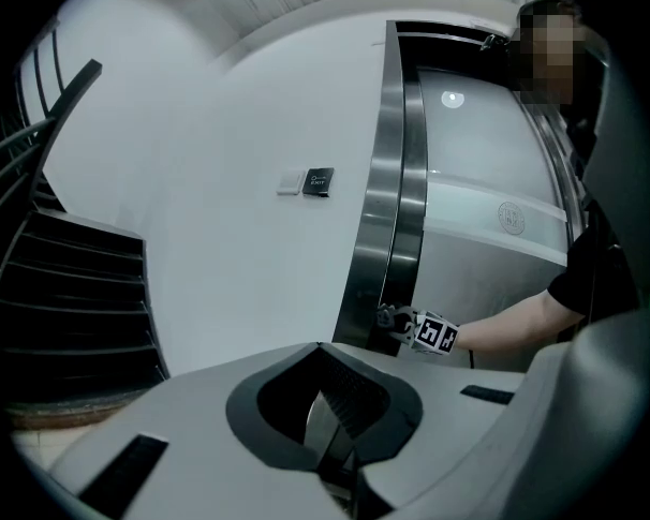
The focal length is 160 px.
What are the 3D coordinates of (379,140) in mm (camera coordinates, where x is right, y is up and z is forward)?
(151, 328, 372)

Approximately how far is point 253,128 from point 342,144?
57.3 cm

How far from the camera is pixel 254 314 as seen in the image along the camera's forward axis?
18.56 inches

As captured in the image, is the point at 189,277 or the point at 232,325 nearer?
the point at 232,325

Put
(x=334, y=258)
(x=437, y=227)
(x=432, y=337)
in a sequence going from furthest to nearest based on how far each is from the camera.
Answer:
1. (x=437, y=227)
2. (x=334, y=258)
3. (x=432, y=337)

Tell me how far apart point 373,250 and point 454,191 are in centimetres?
44.1

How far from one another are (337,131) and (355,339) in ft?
2.07

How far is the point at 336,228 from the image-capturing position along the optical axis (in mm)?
416

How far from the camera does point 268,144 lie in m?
0.58

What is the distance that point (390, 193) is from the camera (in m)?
0.34

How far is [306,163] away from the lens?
1.602 ft

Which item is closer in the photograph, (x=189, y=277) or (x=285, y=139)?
(x=285, y=139)

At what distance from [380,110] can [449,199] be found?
0.38 metres

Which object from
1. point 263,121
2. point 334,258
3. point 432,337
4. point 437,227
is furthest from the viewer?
point 263,121

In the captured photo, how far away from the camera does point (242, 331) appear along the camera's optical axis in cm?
48.3

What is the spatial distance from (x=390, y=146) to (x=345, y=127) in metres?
0.21

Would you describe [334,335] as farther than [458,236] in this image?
No

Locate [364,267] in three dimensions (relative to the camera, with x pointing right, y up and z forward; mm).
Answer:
(86, -17, 351)

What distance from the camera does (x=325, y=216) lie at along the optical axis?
433mm

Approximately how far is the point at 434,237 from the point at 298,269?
0.45 m

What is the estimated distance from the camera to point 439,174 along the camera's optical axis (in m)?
0.49

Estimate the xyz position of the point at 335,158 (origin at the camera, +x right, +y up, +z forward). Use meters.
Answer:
(0.033, 0.317, 0.451)

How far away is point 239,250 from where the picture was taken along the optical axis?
1.755 feet
